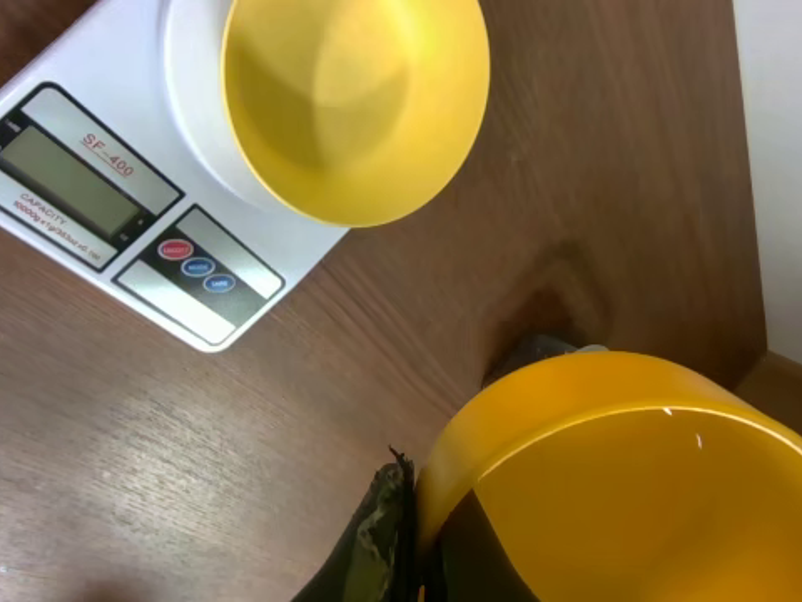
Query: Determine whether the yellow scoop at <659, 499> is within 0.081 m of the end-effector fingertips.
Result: Yep
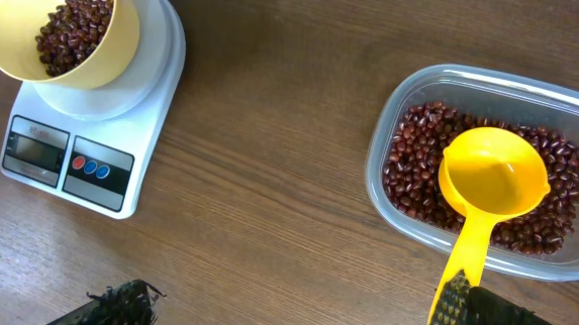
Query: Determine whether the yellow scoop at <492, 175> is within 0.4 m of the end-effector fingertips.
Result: Yep
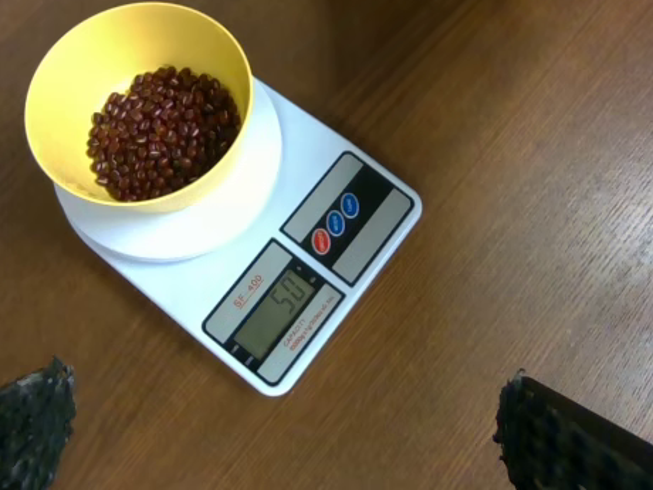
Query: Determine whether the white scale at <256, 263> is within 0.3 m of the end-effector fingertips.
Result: Yep
